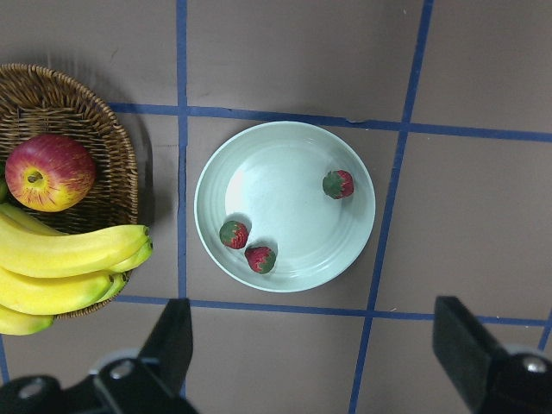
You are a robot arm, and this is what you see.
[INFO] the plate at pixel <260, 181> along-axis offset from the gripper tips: 29.6 centimeters
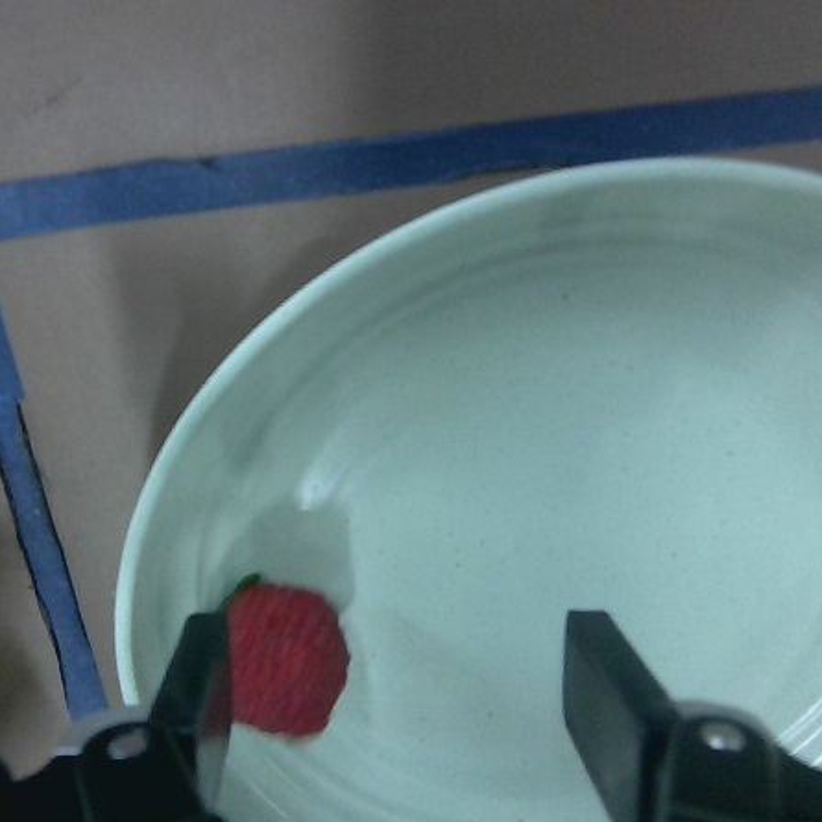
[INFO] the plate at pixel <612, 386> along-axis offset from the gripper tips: 2.6 centimeters
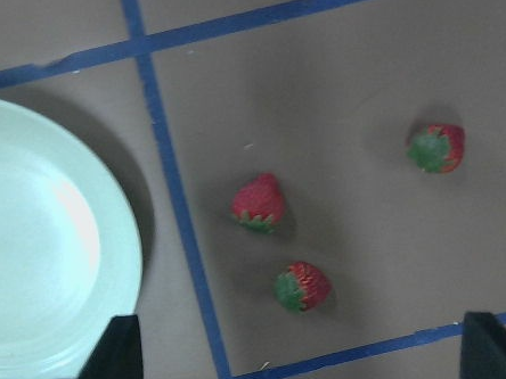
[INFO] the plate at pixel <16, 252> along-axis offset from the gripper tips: 17.0 centimeters
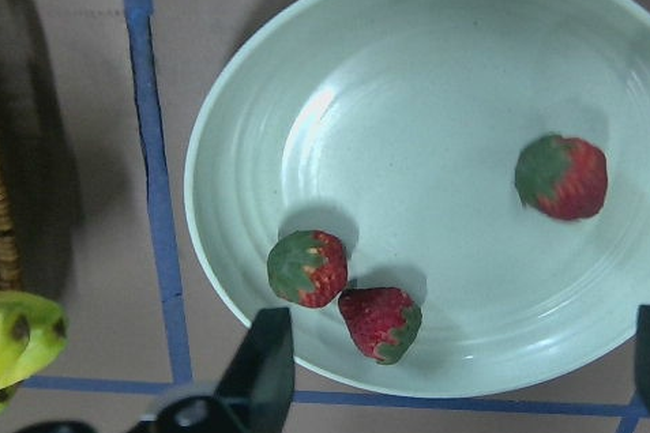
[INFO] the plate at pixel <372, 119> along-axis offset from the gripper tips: 8.5 centimeters
